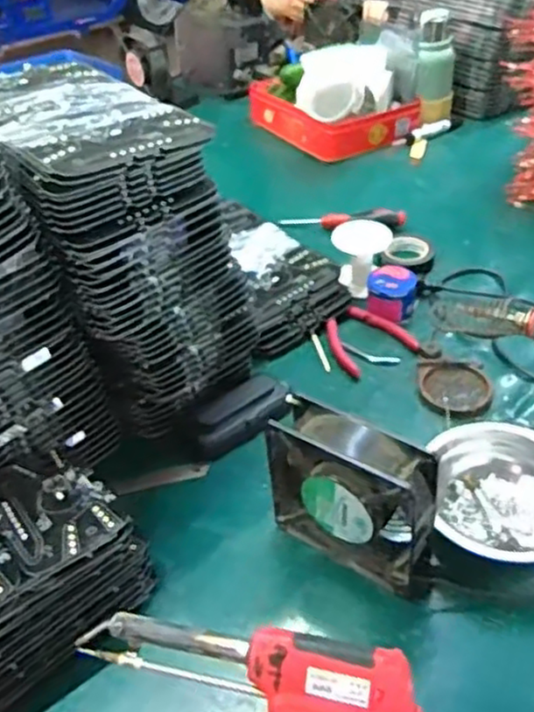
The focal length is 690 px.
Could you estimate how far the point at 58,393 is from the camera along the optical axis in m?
0.587

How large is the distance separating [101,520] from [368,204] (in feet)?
2.148

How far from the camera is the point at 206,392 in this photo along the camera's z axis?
67.8cm

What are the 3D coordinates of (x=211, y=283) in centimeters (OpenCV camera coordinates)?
(-4.9, -6.5, 61.1)

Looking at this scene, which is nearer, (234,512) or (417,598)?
(417,598)

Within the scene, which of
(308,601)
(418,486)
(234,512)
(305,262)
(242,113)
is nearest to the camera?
(418,486)

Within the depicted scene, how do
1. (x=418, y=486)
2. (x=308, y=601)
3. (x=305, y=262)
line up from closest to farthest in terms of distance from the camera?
(x=418, y=486), (x=308, y=601), (x=305, y=262)

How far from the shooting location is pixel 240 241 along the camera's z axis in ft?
2.708

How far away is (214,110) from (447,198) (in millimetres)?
513

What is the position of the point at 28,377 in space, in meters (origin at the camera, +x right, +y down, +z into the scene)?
(-0.193, 0.016, 0.564)

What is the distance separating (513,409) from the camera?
2.144 feet

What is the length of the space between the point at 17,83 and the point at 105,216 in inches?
7.53

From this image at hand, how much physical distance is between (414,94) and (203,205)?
0.695 metres

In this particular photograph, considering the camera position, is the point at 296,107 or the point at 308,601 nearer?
the point at 308,601

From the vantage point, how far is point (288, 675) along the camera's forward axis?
37.2cm

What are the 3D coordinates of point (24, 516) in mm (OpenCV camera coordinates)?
(-177, 116, 518)

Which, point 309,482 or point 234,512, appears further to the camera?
point 234,512

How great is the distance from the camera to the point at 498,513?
1.813 feet

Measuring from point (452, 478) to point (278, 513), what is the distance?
144mm

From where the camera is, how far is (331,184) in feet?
3.517

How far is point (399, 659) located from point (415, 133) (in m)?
0.911

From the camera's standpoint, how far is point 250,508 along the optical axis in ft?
1.951

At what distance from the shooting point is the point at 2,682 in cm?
47.4
